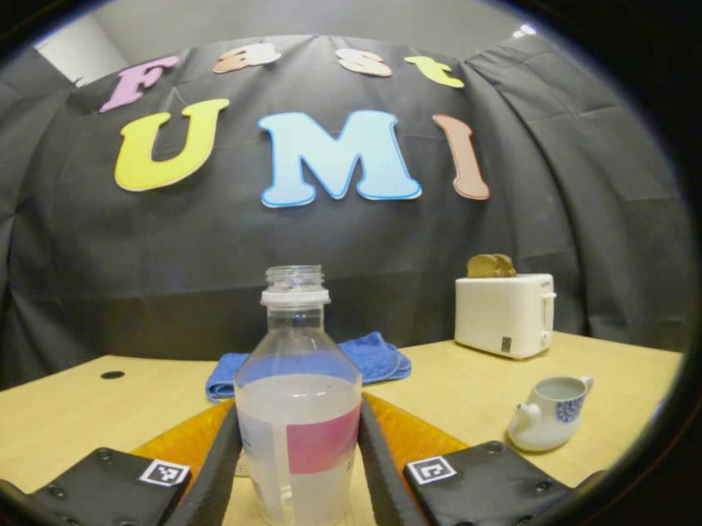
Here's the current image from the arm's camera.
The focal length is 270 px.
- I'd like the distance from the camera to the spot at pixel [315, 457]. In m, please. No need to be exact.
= 0.08
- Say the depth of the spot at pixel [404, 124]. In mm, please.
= 624
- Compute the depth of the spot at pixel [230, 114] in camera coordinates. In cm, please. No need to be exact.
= 55
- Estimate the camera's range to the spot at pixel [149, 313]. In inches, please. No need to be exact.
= 18
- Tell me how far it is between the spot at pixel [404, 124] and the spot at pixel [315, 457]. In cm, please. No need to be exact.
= 77
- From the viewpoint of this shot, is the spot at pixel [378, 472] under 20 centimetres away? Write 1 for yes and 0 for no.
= 1
